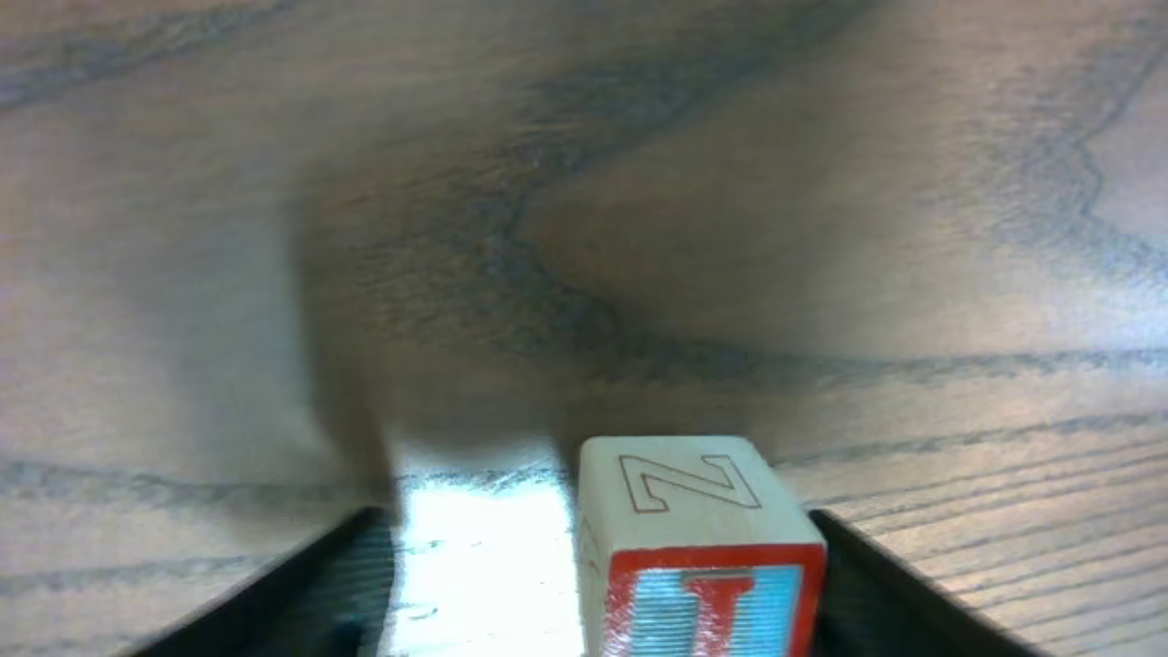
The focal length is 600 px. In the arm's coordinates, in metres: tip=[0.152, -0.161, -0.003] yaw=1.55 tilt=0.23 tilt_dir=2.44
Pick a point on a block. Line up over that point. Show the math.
Block: at (699, 541)
Spot straight below the gripper: (575, 505)
Offset right in the image ≈ 0.011 m
Offset up in the image ≈ 0.015 m, ignoring height (the point only appears below the landing spot because of the viewpoint)
Image right, in the arm's axes = (cos(yaw), sin(yaw)) = (cos(1.55), sin(1.55)) = (0.021, 1.000)
Image up, in the arm's axes = (-sin(yaw), cos(yaw)) = (-1.000, 0.021)
Move = offset right × image right + offset up × image up = 0.011 × (0.021, 1.000) + 0.015 × (-1.000, 0.021) = (-0.015, 0.011) m
Goal = tip + move = (0.152, -0.161) + (-0.015, 0.011) = (0.137, -0.150) m
Distance to move = √((-0.015)² + 0.011²) = 0.019 m
Lined up before moving (within 0.02 m)? 0.019 < 0.02, so yes
